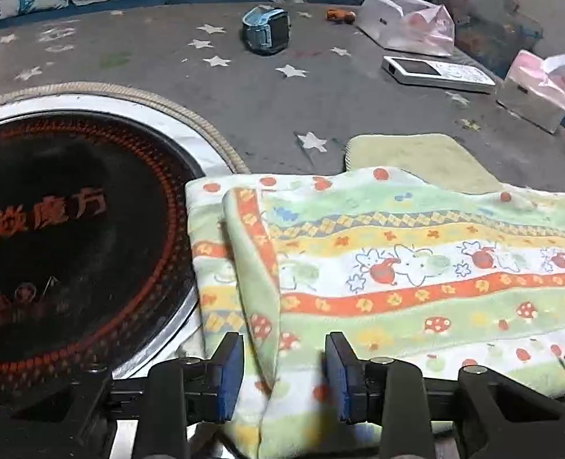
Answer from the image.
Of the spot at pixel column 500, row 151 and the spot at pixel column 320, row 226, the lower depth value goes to the spot at pixel column 320, row 226.
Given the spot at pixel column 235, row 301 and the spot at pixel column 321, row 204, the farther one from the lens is the spot at pixel column 321, row 204.
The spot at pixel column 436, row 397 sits 3.6 inches from the camera.
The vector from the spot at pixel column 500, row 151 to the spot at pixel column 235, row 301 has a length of 12.3 inches.
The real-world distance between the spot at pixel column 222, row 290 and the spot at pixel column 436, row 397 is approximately 5.0 inches.
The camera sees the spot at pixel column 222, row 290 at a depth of 7.8 inches.
